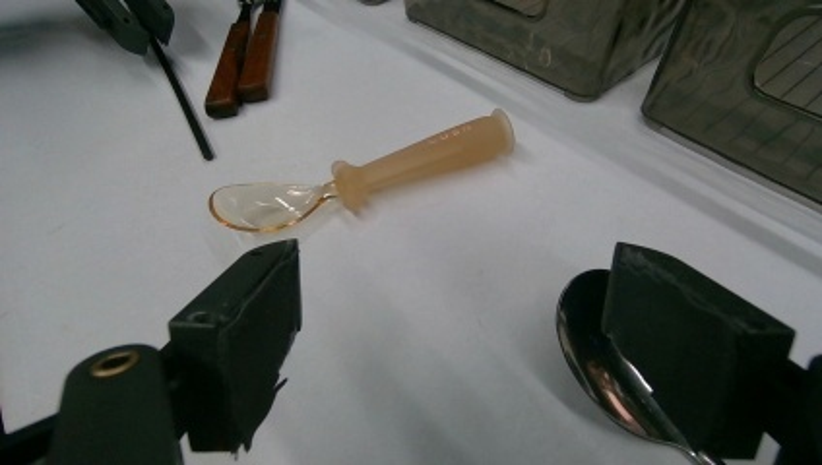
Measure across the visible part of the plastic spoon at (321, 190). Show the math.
True size ≈ 13.4 cm
Endpoints: (217, 220), (513, 135)
Size in pixels = √((513 - 217)² + (220 - 135)²) = 308 px
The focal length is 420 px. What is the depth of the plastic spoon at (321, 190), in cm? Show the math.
Depth = focal length × true size / size in pixels = 420 × 13.4 / 308 = 18.3 cm
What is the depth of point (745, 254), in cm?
14.9
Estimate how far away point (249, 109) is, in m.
0.234
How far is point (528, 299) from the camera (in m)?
0.146
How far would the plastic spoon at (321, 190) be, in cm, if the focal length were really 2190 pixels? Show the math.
Depth = focal length × true size / size in pixels = 2190 × 13.4 / 308 = 95.3 cm
